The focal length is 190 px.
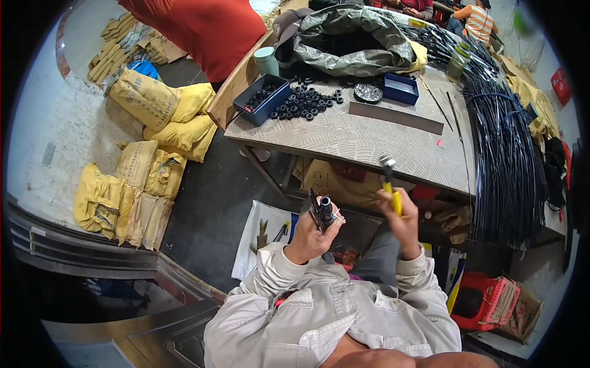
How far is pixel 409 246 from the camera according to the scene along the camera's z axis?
308 mm

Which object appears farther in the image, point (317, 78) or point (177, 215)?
point (177, 215)

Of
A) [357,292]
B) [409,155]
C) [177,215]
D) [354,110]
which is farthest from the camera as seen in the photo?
[177,215]

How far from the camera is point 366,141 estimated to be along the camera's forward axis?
0.434 metres

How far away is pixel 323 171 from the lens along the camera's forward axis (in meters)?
1.069

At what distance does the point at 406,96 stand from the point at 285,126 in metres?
0.377

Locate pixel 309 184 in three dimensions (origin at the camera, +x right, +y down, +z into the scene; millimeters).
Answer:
(71, -6, 1088)

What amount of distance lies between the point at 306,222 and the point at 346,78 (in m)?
0.455

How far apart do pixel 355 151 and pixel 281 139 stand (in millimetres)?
187

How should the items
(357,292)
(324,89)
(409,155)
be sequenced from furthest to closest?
(324,89), (409,155), (357,292)

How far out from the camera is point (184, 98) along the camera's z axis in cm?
124.0

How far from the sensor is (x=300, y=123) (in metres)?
0.477

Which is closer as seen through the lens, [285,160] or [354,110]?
[354,110]

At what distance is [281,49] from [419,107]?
1.547 ft

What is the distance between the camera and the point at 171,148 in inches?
51.58

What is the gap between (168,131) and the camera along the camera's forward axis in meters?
1.217

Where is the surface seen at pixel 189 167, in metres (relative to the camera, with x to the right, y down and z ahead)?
(-0.895, -0.146, 1.382)

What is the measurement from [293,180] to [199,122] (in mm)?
855

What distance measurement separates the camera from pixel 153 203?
3.557 feet

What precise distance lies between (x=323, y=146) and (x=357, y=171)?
0.620 m

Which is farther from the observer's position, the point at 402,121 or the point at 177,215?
the point at 177,215

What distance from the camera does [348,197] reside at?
1057 millimetres

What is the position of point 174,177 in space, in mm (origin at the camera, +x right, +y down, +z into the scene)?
(-967, -59, 1256)
